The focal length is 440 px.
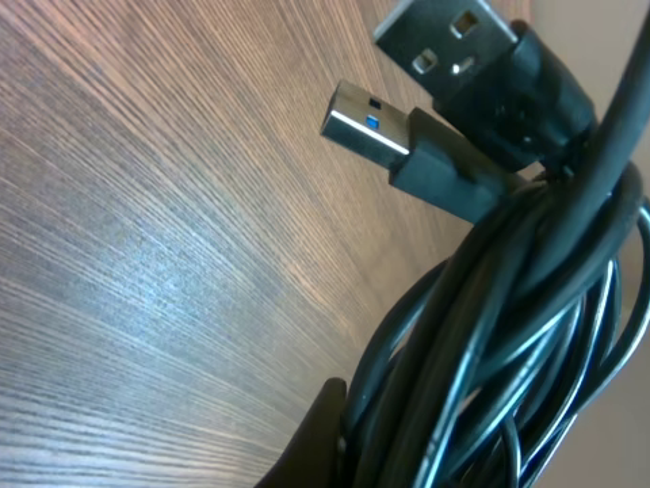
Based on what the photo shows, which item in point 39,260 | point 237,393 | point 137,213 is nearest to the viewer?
point 39,260

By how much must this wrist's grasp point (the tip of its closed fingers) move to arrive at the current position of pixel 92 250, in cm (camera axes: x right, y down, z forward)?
(-11.5, -3.1, 11.9)

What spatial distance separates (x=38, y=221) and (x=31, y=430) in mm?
109

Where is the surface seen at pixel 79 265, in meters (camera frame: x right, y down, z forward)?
(-0.113, 0.010, 0.212)

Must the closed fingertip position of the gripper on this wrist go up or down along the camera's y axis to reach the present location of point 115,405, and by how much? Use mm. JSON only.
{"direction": "down", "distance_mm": 58}

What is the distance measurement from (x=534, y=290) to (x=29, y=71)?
0.188 metres

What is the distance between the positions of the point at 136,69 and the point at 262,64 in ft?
0.223

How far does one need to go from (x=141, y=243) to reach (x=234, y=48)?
10.9cm

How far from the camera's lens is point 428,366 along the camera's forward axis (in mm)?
70

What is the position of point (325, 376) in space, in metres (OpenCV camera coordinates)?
(0.001, 0.127, 0.423)

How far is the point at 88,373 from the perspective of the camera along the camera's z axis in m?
0.237

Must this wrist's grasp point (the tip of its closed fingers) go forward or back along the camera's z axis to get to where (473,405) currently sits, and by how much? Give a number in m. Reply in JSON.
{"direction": "back", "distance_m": 0.019}

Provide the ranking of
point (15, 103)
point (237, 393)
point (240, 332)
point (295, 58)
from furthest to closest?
point (237, 393)
point (240, 332)
point (295, 58)
point (15, 103)

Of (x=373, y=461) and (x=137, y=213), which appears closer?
(x=373, y=461)

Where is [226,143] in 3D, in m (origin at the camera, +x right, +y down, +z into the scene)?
(-0.053, -0.055, 0.243)

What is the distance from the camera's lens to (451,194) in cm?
9.6

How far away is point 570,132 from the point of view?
86mm

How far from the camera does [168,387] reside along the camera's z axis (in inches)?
11.06

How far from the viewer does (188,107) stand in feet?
0.721

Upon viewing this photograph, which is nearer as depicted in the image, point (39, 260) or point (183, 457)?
point (39, 260)

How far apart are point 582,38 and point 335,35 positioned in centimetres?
33.4

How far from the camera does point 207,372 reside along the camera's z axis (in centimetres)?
30.1

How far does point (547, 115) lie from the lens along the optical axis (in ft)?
0.286

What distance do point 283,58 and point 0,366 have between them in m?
0.202

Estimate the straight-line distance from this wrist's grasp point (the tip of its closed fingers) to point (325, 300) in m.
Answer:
0.277

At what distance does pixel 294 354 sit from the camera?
1.211 feet

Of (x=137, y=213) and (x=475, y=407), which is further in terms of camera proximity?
(x=137, y=213)
